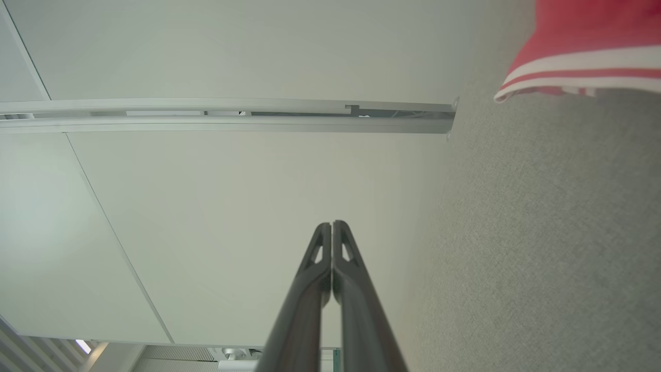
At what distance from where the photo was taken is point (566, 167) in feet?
0.533

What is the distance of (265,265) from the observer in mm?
899

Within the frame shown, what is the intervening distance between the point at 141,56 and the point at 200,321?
3.223ft

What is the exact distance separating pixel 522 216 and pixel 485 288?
0.086 m

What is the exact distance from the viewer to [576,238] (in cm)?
15.4

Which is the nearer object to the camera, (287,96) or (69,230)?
(287,96)

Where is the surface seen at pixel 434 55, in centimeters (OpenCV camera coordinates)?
(23.6, -33.6, 56.6)

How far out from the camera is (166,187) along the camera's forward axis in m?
0.760

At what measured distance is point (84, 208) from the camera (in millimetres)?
792

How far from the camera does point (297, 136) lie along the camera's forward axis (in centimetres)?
67.3

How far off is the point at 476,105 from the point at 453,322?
0.263 m

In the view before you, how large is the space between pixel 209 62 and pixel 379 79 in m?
0.401

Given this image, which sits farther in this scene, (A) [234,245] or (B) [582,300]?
(A) [234,245]

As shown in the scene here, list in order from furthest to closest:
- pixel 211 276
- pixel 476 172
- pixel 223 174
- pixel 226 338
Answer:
pixel 226 338, pixel 211 276, pixel 223 174, pixel 476 172

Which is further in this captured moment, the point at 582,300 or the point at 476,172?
the point at 476,172

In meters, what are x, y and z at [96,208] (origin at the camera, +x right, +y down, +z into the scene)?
(-0.739, 0.016, 0.791)

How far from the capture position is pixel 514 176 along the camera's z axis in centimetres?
21.3

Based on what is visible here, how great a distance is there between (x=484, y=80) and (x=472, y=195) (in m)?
0.122

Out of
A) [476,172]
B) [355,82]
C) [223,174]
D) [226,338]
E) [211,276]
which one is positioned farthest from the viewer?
[226,338]

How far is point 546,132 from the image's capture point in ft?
0.589

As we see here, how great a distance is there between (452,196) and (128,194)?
2.965 feet

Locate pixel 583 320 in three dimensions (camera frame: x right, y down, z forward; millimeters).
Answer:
(155, 71, 146)

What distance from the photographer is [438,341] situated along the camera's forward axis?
0.371 m
